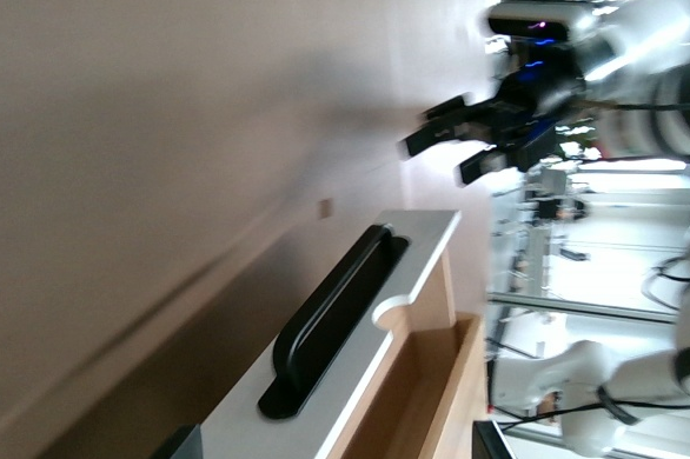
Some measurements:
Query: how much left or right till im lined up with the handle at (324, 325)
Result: left: 0.8 inches
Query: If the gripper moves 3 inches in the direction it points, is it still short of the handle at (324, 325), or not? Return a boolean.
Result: true
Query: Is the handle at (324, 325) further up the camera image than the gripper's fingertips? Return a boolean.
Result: true
